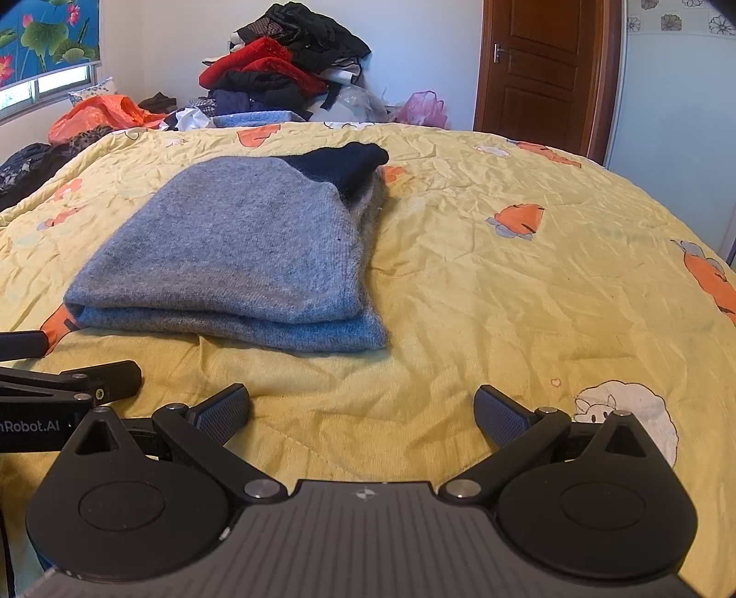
The orange bag near column 101, row 115 is at a depth of 27.6 in.
The image puts the brown wooden door near column 538, row 69 at a depth of 66.8 in.
In camera coordinates, the pink bag near column 421, row 108 has a depth of 70.9 in.
The camera sees the point at column 573, row 358 at a depth of 6.6 in.
The point at column 571, row 82 is at a depth of 66.5 in.
The point at column 334, row 234 has a depth from the camera of 7.4 in.
